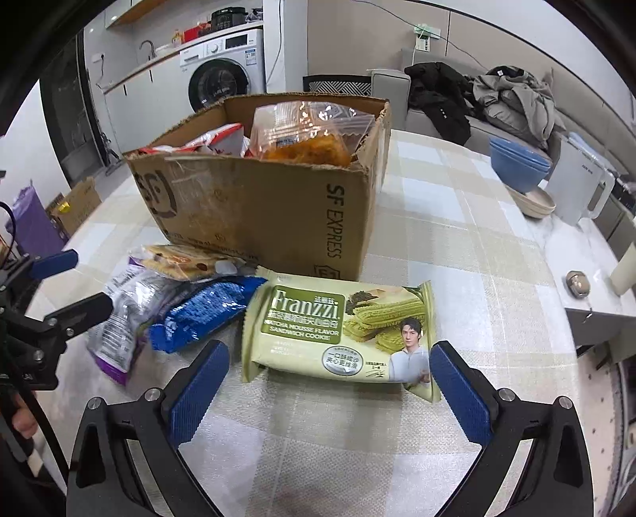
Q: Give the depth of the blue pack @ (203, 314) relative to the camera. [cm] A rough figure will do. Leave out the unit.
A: 15
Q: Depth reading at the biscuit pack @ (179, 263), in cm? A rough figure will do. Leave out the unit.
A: 15
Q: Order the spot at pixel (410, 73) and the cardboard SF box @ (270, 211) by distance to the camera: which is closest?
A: cardboard SF box @ (270, 211)
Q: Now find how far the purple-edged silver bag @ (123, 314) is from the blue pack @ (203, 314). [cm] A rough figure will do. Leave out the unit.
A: 8
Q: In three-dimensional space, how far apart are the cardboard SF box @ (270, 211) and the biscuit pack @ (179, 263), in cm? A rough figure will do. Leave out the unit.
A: 8
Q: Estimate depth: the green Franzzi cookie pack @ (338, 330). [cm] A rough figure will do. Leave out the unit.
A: 15
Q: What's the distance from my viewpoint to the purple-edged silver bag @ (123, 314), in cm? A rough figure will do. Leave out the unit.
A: 14
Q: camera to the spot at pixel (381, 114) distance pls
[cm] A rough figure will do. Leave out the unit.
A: 17
